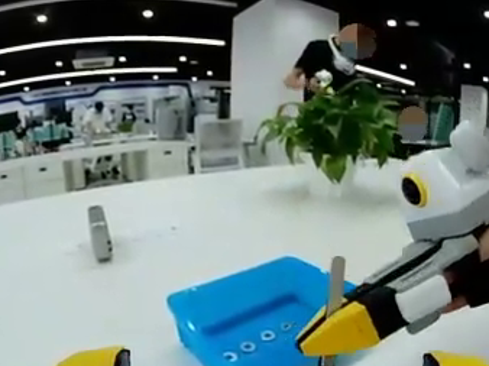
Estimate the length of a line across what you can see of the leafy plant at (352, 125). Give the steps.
Physical size: about 31.3 cm
Edges: (286, 151), (392, 111)
Size in the image = sqrt((392 - 286)^2 + (151 - 111)^2) = 113 px
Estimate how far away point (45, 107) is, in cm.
394.1
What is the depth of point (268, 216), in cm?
69.8
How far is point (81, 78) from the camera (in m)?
4.326
